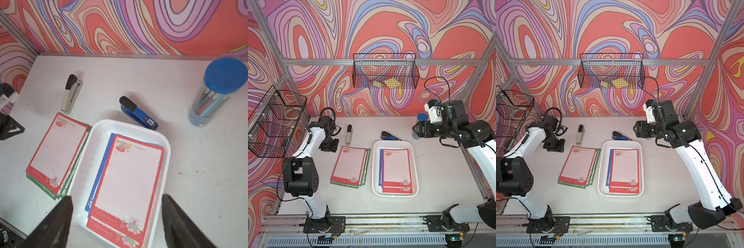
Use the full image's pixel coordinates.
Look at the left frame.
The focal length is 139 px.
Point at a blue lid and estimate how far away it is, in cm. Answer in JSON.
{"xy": [226, 74], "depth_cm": 26.1}
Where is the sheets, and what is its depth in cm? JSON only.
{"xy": [132, 171], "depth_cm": 44.5}
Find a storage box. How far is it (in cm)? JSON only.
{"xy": [168, 150], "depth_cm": 37.5}
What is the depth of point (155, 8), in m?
0.450
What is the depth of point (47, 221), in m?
0.072
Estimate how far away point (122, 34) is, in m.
0.561
